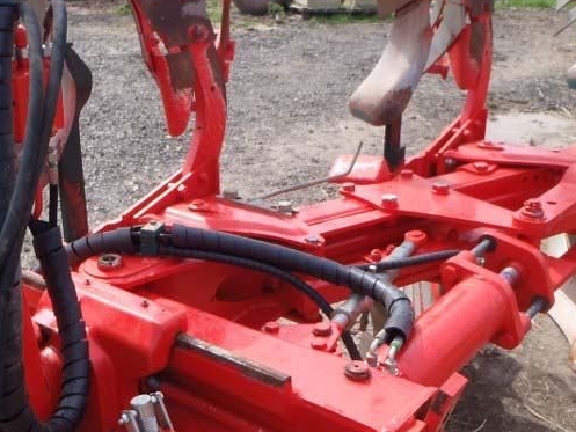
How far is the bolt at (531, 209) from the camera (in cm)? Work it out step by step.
Endpoints: (519, 211), (543, 211)
True size ≈ 5.9 cm
Size in the image = 543 − 519 = 24 px
Focal length ≈ 750 px
Distance = focal length × true size / size in the image = 750 × 5.9 / 24 = 184.4 cm
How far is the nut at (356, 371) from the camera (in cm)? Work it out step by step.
Endpoints: (344, 371), (371, 371)
True size ≈ 4.7 cm
Size in the image = 371 − 344 = 27 px
Distance = focal length × true size / size in the image = 750 × 4.7 / 27 = 130.6 cm
